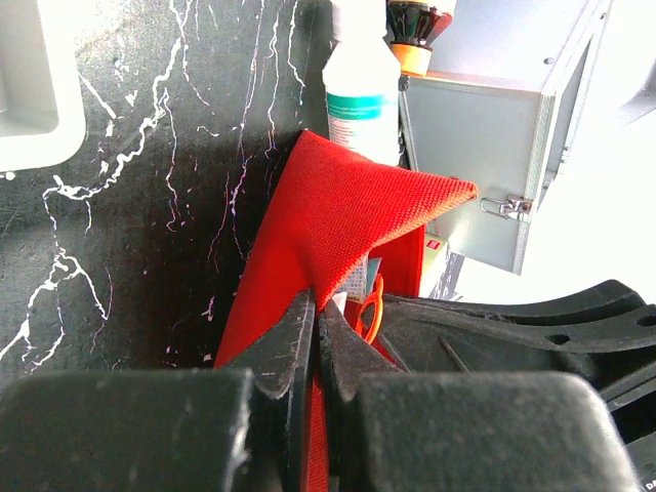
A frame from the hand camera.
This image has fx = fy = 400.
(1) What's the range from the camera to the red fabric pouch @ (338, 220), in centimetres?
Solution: 13.7 centimeters
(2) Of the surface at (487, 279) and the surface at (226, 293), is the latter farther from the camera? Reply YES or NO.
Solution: NO
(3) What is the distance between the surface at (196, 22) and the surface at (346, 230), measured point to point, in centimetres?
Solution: 11.4 centimeters
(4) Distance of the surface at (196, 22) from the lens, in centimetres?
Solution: 16.8 centimeters
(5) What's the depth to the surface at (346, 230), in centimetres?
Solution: 13.3 centimeters
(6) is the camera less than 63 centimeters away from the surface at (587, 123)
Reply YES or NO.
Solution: YES
